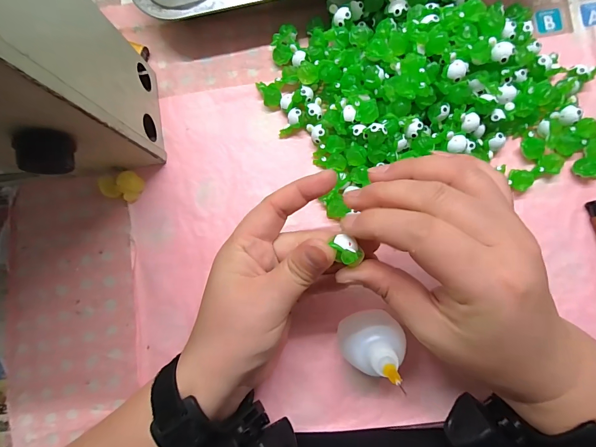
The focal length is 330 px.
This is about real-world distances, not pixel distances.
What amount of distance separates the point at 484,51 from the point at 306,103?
0.431 ft

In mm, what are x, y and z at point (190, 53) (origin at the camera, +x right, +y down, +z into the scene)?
(-95, -150, 291)

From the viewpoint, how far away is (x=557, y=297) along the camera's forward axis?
0.257 metres

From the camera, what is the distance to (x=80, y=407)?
272mm

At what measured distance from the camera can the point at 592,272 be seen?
0.253 m

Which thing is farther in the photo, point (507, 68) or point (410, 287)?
point (507, 68)

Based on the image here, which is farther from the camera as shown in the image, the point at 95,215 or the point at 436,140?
the point at 95,215

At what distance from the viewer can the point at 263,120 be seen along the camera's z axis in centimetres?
28.3

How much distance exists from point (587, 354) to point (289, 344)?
18.5 cm

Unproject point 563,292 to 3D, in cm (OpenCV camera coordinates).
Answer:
(20.5, 5.3, 25.5)

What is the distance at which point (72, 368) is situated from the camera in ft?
0.894

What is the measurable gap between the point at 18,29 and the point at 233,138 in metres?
0.152

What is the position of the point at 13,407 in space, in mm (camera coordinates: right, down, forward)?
(-239, 154, 277)

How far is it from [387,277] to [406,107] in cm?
13.4

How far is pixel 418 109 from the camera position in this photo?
0.252m

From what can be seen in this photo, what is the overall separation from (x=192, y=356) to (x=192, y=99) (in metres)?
0.209

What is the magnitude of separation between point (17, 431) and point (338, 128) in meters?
0.365

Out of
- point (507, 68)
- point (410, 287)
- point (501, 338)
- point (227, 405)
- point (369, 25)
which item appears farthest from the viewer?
point (369, 25)

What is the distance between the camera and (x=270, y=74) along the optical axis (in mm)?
288

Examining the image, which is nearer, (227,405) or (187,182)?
(227,405)

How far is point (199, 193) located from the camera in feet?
0.917

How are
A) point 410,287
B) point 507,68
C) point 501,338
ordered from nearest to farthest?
point 501,338 → point 410,287 → point 507,68

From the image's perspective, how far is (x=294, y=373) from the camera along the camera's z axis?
10.27 inches
